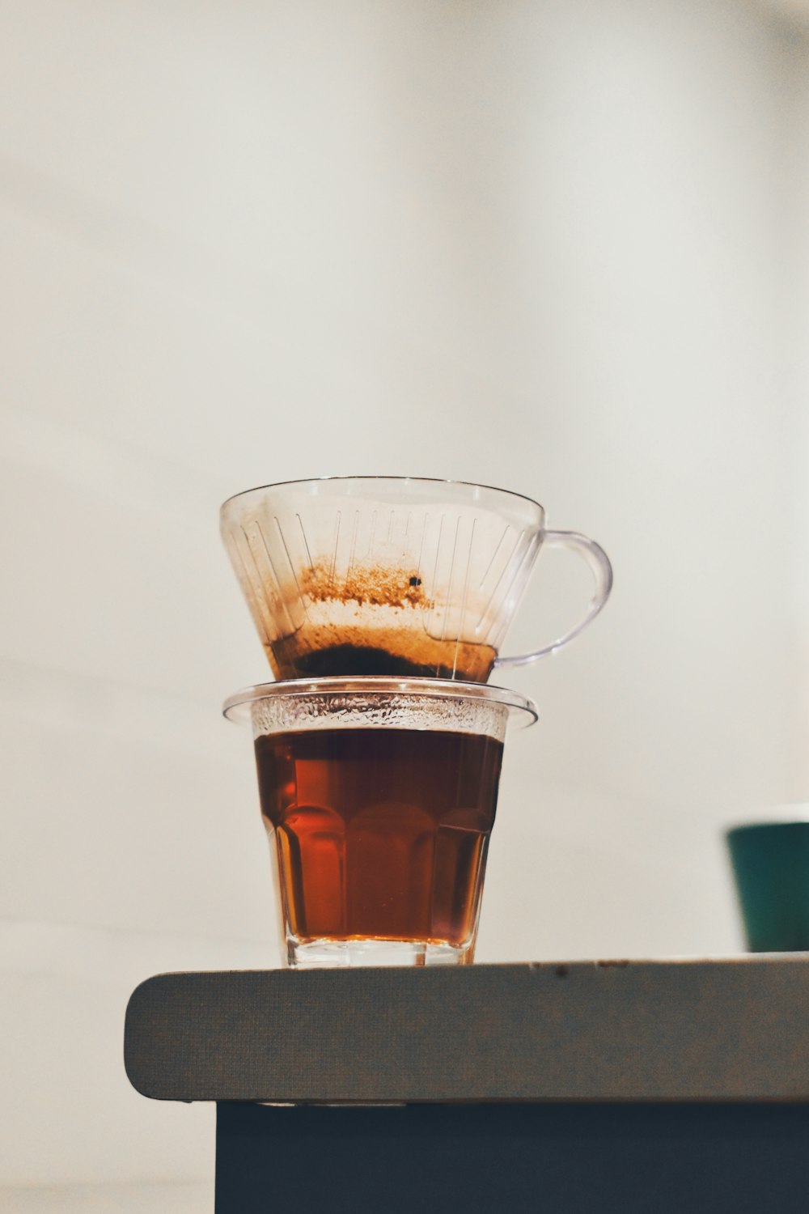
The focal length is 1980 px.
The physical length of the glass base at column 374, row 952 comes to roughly 64 mm.
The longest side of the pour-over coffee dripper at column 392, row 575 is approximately 136 mm.
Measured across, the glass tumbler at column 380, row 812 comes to 100 mm.
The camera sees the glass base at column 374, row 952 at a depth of 682 mm.
